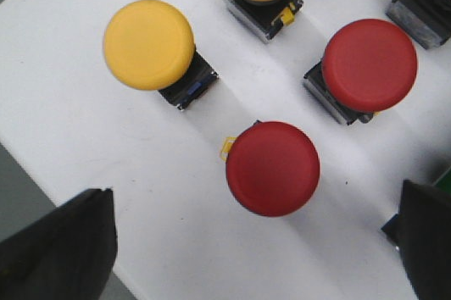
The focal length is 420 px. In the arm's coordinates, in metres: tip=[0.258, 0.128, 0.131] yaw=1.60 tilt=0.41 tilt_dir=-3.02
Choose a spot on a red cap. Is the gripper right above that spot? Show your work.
Red cap: pixel (370, 63)
Where the gripper would land: (256, 208)
Error right in the image ~ 0.044 m
Error up in the image ~ 0.061 m
Image right, in the arm's axes = (cos(yaw), sin(yaw)) = (cos(1.60), sin(1.60)) = (-0.029, 1.000)
Image up, in the arm's axes = (-sin(yaw), cos(yaw)) = (-1.000, -0.029)
Move = error right * image right + error up * image up = 0.044 * (-0.029, 1.000) + 0.061 * (-1.000, -0.029) = (-0.062, 0.042) m
Goal = tip + move = (0.258, 0.128) + (-0.062, 0.042) = (0.196, 0.170) m
Distance to move = sqrt((-0.062)**2 + 0.042**2) = 0.075 m
Lined up (within 0.02 m)? 0.075 >= 0.02, so no
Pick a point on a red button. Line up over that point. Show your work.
Red button: pixel (271, 164)
Where the gripper would land: (256, 208)
Error right in the image ~ 0.006 m
Error up in the image ~ 0.018 m
Image right, in the arm's axes = (cos(yaw), sin(yaw)) = (cos(1.60), sin(1.60)) = (-0.029, 1.000)
Image up, in the arm's axes = (-sin(yaw), cos(yaw)) = (-1.000, -0.029)
Move = error right * image right + error up * image up = 0.006 * (-0.029, 1.000) + 0.018 * (-1.000, -0.029) = (-0.018, 0.005) m
Goal = tip + move = (0.258, 0.128) + (-0.018, 0.005) = (0.240, 0.133) m
Distance to move = sqrt((-0.018)**2 + 0.005**2) = 0.019 m
Lined up before the move (within 0.02 m)? 0.019 < 0.02, so yes
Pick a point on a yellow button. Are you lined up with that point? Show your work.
Yellow button: pixel (149, 47)
Where the gripper would land: (256, 208)
Error right in the image ~ -0.046 m
Error up in the image ~ 0.063 m
Image right, in the arm's axes = (cos(yaw), sin(yaw)) = (cos(1.60), sin(1.60)) = (-0.029, 1.000)
Image up, in the arm's axes = (-sin(yaw), cos(yaw)) = (-1.000, -0.029)
Move = error right * image right + error up * image up = -0.046 * (-0.029, 1.000) + 0.063 * (-1.000, -0.029) = (-0.062, -0.048) m
Goal = tip + move = (0.258, 0.128) + (-0.062, -0.048) = (0.196, 0.080) m
Distance to move = sqrt((-0.062)**2 + (-0.048)**2) = 0.078 m
Lined up (within 0.02 m)? 0.078 >= 0.02, so no
